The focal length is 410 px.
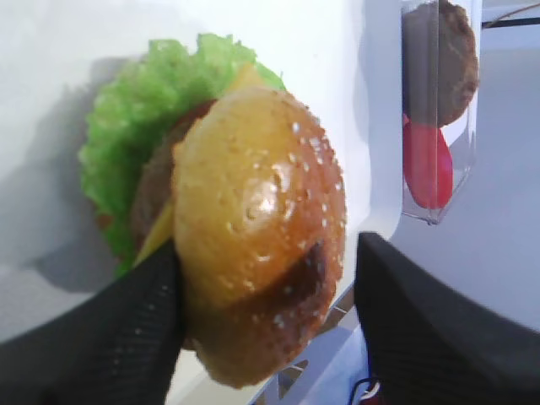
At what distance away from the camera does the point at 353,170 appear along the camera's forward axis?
1.063 ft

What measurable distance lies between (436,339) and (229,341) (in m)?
0.056

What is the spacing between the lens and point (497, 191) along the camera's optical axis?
4.751 ft

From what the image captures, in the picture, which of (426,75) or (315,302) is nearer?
(315,302)

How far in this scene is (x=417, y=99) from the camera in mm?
316

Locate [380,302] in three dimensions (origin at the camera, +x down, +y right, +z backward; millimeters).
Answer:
(28, 26, -99)

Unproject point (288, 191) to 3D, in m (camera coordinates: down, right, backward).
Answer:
(0.002, 0.005, -0.107)

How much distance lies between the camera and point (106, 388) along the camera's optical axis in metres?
0.061

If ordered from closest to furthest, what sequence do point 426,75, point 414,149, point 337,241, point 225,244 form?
point 225,244
point 337,241
point 426,75
point 414,149

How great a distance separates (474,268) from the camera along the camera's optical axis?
1.582m

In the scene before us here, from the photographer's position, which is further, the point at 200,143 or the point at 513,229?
the point at 513,229

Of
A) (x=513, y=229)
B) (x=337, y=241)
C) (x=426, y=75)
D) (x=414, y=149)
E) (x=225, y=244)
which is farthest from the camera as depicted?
(x=513, y=229)

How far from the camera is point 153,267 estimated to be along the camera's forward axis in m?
0.094

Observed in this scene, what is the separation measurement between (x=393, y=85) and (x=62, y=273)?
25.7 centimetres

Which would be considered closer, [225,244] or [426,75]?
[225,244]

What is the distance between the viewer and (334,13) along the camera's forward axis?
10.58 inches

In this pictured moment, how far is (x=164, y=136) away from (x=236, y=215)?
56mm

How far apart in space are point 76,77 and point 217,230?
0.081m

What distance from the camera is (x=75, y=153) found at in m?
0.143

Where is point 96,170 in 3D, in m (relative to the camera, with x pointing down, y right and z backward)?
(-0.004, -0.053, -0.127)

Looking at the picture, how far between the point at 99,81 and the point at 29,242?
5.9cm

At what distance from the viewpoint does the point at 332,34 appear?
270mm

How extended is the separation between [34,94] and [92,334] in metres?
0.094
